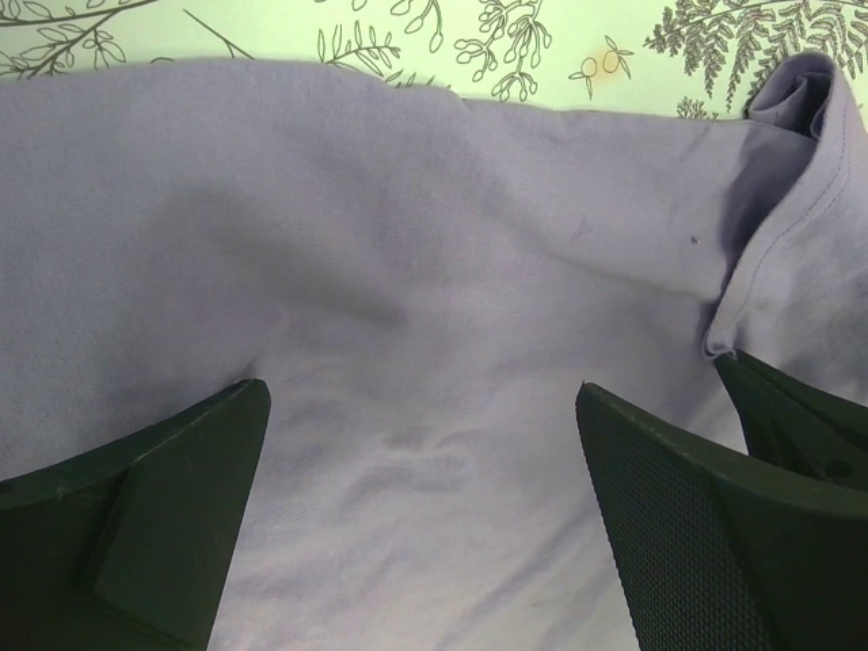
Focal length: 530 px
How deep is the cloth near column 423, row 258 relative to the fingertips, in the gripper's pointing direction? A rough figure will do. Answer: 0.05 metres
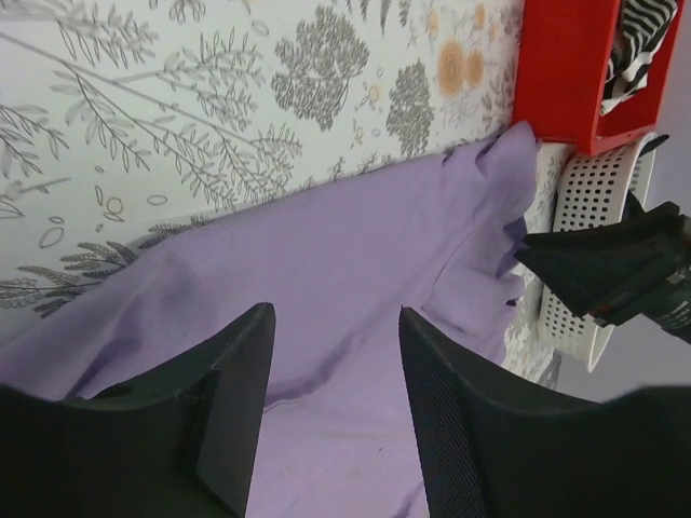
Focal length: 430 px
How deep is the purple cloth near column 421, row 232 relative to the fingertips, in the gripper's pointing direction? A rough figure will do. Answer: 0.15 metres
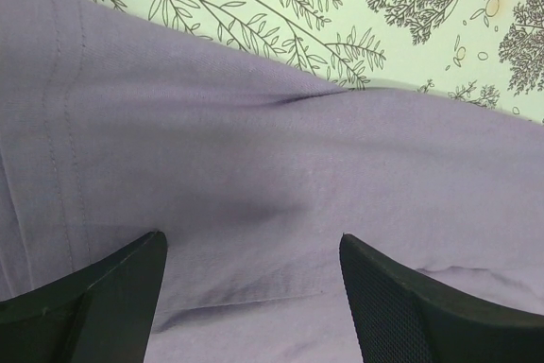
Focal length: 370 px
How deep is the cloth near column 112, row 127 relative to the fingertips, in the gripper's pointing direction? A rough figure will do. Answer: 0.02 metres
